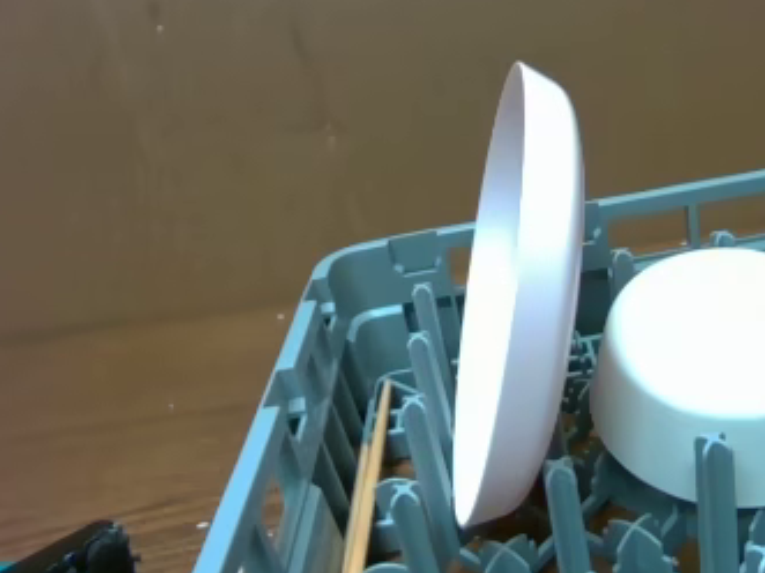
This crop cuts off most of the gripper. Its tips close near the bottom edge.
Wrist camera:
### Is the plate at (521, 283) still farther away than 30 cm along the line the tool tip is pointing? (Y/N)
N

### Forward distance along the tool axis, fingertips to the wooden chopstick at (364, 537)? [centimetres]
18.1

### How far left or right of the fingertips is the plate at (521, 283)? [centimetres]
right: 0.8

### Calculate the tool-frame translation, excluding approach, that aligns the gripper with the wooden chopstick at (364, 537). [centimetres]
left: 5.6; down: 16.2

